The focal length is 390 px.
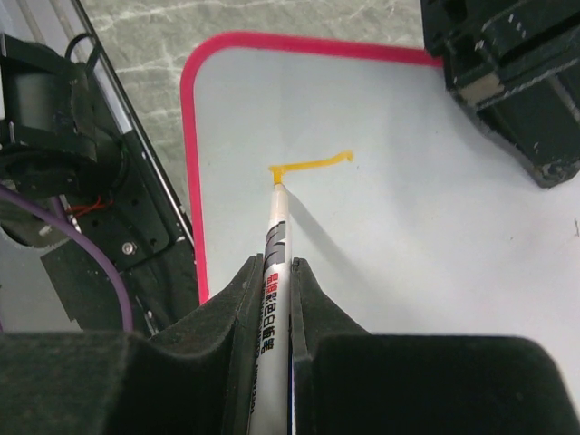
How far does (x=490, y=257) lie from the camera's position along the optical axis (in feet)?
0.613

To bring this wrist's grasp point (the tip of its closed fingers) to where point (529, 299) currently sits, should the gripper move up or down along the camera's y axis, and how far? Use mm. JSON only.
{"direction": "down", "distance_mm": 24}

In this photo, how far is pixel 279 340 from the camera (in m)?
0.101

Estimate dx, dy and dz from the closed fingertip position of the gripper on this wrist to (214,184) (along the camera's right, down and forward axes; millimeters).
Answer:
(-31, -33, 33)

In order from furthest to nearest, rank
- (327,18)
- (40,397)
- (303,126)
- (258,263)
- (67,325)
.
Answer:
(327,18)
(67,325)
(303,126)
(258,263)
(40,397)

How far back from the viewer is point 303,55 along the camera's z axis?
0.480 ft

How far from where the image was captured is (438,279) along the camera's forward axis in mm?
195

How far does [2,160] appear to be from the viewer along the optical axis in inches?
8.97

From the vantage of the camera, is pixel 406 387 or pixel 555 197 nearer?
pixel 406 387

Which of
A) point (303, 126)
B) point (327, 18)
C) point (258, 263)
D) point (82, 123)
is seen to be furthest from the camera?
point (327, 18)

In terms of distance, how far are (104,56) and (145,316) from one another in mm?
251

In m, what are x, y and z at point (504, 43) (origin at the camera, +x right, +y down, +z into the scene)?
(0.053, -0.043, 0.095)

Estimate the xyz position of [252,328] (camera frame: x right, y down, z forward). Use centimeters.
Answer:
(-0.9, 2.8, 10.0)

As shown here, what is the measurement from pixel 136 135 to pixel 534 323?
344 mm

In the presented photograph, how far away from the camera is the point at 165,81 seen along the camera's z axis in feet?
1.241

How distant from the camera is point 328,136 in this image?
0.161 metres

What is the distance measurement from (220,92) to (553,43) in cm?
11.2

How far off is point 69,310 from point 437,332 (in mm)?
309

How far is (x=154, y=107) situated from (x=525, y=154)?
1.072ft

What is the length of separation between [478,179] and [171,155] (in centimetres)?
28.3

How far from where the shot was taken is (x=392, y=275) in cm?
19.6

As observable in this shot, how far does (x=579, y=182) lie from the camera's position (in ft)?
0.541

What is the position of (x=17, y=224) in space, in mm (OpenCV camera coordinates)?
(-250, 6, 360)

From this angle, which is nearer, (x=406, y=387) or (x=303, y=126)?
(x=406, y=387)

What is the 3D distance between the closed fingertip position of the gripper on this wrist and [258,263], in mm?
15

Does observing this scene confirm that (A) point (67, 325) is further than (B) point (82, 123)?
Yes

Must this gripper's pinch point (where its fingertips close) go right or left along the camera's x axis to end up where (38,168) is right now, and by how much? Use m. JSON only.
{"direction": "left", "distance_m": 0.150}
